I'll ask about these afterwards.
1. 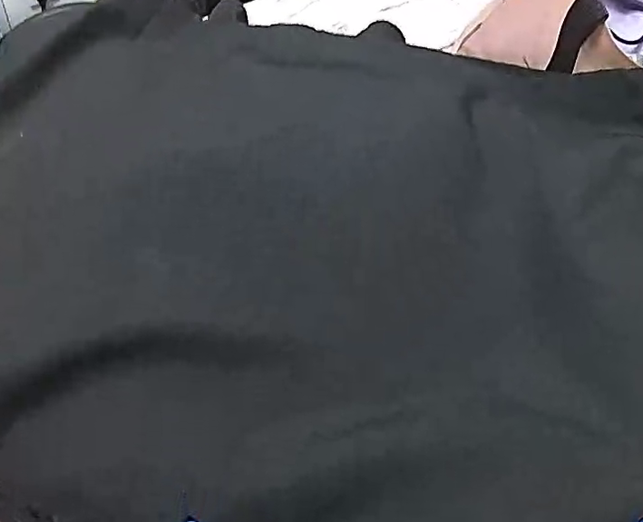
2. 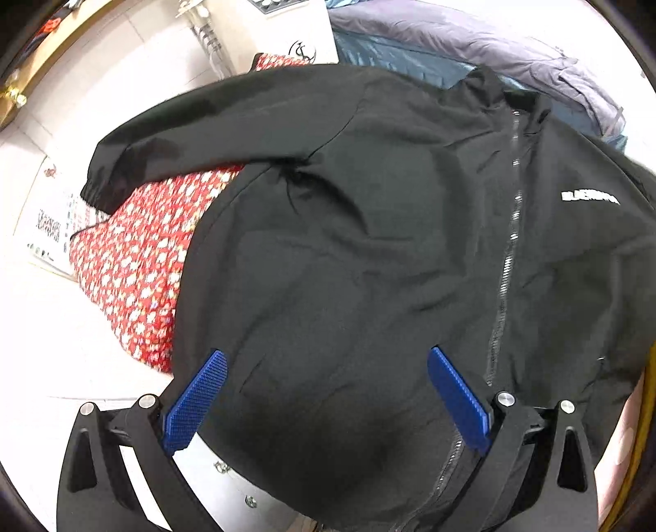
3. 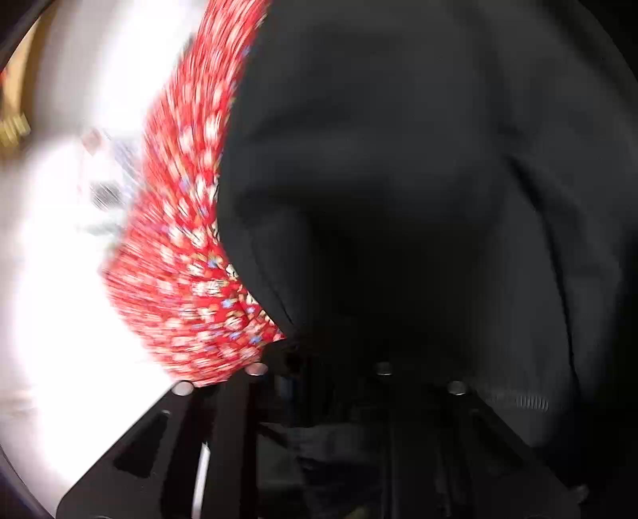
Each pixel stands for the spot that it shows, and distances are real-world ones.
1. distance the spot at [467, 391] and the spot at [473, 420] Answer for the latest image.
1.3 cm
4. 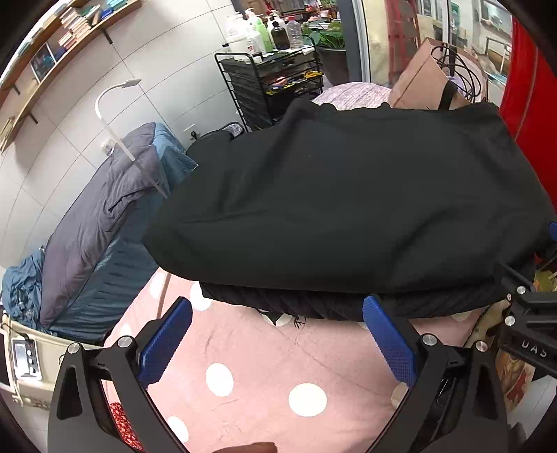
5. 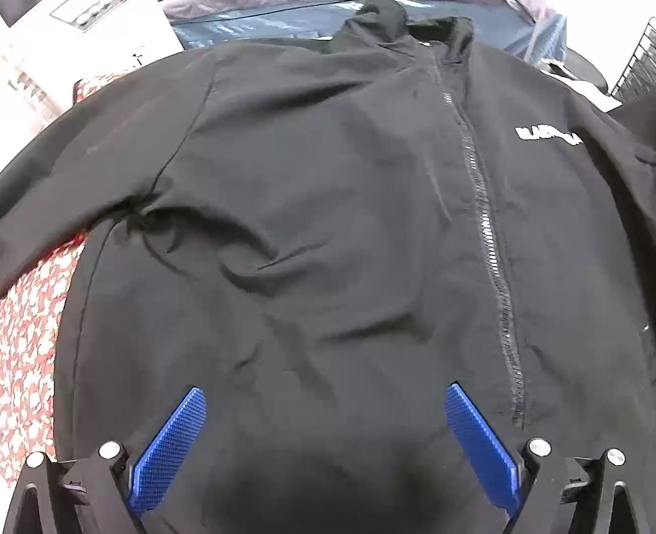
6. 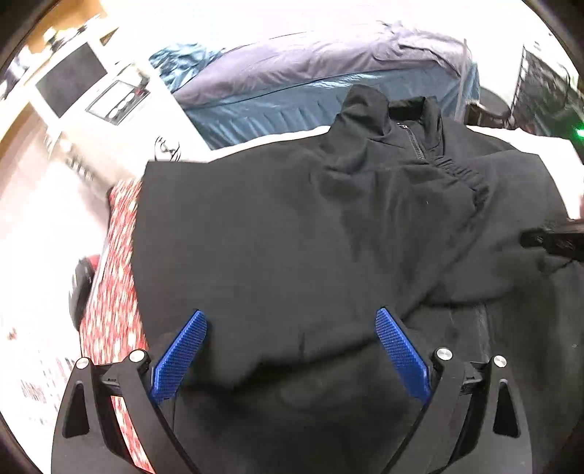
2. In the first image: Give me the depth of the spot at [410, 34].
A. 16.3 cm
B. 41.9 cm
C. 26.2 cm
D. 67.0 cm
D. 67.0 cm
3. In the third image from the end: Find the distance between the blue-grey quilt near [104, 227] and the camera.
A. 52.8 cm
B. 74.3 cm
B. 74.3 cm
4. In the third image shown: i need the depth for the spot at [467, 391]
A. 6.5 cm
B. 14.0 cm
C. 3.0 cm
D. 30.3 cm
A. 6.5 cm
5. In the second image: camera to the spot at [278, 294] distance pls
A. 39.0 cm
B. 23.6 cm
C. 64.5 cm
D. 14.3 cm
B. 23.6 cm
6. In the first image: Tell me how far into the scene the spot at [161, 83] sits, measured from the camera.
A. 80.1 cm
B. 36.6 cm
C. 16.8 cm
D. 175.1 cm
B. 36.6 cm
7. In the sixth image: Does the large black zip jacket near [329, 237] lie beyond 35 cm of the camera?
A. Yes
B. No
B. No
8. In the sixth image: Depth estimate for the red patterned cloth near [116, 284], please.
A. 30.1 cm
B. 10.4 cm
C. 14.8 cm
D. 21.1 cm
D. 21.1 cm
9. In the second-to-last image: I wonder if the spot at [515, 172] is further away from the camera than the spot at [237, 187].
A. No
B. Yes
B. Yes
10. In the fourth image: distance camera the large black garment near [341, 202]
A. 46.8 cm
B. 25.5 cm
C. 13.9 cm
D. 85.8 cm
B. 25.5 cm
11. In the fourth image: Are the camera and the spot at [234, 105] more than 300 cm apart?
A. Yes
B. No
B. No
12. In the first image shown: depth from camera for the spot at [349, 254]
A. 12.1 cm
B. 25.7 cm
B. 25.7 cm
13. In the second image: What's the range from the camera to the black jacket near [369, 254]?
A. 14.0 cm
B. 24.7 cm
B. 24.7 cm
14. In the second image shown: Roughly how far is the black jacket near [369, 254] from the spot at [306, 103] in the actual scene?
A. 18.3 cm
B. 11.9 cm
A. 18.3 cm
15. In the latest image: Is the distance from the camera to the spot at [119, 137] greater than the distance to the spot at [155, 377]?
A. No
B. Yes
B. Yes
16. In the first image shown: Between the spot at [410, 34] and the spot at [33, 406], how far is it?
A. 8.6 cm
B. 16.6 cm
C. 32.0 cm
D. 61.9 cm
D. 61.9 cm
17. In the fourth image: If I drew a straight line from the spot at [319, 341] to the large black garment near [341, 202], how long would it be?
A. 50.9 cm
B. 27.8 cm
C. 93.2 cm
B. 27.8 cm
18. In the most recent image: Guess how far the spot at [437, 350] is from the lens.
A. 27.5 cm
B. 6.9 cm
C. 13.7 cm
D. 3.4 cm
B. 6.9 cm
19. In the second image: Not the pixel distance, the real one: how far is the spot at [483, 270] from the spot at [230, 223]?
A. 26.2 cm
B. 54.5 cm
A. 26.2 cm
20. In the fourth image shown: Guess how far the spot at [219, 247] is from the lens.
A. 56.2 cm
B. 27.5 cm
B. 27.5 cm
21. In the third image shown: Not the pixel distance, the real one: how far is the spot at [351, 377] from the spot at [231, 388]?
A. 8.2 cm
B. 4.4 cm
B. 4.4 cm
